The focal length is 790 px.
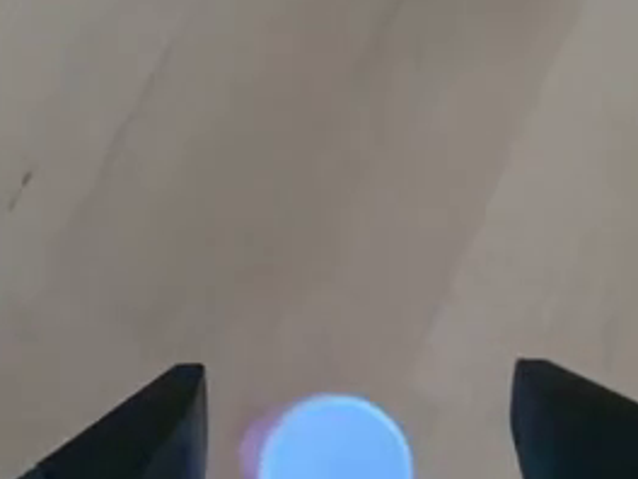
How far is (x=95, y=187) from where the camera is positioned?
196 mm

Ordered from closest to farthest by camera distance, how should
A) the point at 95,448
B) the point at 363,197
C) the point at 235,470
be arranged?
the point at 95,448
the point at 235,470
the point at 363,197

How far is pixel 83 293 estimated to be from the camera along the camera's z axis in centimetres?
19.0

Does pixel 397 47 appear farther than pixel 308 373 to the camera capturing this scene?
Yes

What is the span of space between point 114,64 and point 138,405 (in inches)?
5.33

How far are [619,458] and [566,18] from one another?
18.3 centimetres

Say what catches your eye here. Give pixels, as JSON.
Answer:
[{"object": "small vial", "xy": [334, 475]}]

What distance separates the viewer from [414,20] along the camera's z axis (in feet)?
0.734

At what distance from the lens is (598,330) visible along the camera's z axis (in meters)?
0.215

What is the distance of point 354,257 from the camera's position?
0.206 meters

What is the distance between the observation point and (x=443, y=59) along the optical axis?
0.223 m

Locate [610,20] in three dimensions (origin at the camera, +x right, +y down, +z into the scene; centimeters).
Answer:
(8.6, -6.5, 23.7)

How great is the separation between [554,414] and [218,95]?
0.140m

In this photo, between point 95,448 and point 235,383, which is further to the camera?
point 235,383

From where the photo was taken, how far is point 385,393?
7.86 inches

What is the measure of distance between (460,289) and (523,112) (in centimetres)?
5.5

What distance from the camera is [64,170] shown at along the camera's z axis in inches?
7.69

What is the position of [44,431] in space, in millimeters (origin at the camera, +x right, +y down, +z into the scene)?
(-65, 46, 181)
